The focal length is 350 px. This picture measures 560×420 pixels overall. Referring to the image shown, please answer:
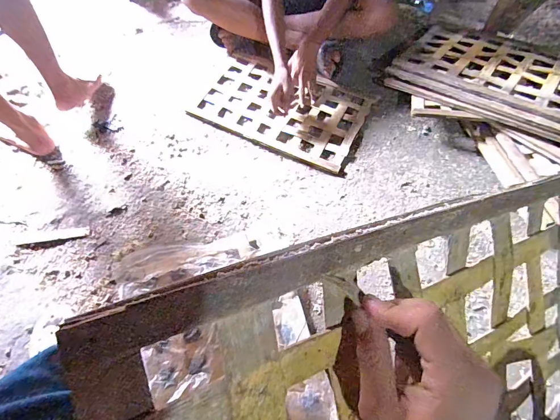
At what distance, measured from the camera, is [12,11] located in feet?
2.70

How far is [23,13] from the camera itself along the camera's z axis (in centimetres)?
84.8

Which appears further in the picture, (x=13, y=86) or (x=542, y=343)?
(x=13, y=86)

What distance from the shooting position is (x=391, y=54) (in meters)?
1.08

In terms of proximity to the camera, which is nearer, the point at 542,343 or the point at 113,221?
the point at 542,343

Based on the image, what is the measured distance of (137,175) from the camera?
1.00 m

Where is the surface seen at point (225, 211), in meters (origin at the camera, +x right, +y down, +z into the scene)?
(-0.149, 0.005, 0.952)

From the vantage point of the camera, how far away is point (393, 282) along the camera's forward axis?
272 mm

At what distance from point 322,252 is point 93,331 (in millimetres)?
133

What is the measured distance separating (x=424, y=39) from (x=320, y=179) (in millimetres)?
594

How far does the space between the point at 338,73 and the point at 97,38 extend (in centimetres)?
82.8

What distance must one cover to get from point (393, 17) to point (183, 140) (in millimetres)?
729

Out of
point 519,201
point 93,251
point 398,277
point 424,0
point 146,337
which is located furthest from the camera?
point 424,0

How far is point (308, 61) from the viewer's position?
3.645 feet

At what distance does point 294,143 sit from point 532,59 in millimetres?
766

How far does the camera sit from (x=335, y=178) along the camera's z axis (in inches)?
39.11

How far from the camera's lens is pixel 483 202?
0.32m

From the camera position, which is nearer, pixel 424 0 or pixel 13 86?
pixel 13 86

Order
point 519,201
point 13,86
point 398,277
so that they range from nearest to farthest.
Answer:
1. point 398,277
2. point 519,201
3. point 13,86

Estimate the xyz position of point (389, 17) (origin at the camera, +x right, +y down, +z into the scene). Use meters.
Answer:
(0.327, -0.576, 1.049)

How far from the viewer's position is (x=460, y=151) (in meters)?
1.03

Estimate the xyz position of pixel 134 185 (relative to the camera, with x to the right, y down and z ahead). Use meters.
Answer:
(-0.408, -0.068, 0.987)

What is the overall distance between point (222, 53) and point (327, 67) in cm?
39.3
